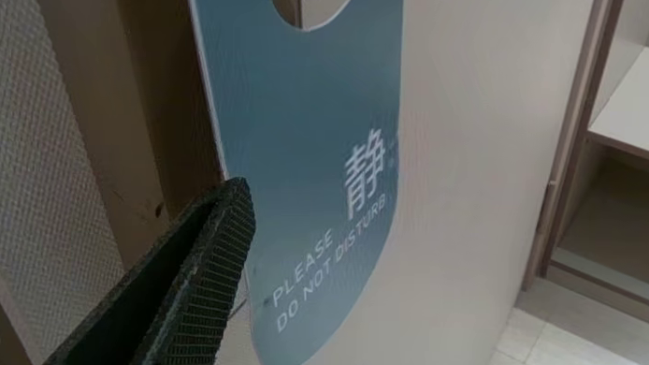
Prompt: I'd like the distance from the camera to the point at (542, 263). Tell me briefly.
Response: Depth: 123.1 centimetres.

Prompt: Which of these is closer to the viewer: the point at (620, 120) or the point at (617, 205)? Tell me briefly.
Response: The point at (620, 120) is nearer.

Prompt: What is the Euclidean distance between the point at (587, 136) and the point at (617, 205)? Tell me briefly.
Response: ~37.0 centimetres

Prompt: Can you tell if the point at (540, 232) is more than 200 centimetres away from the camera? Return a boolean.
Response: False

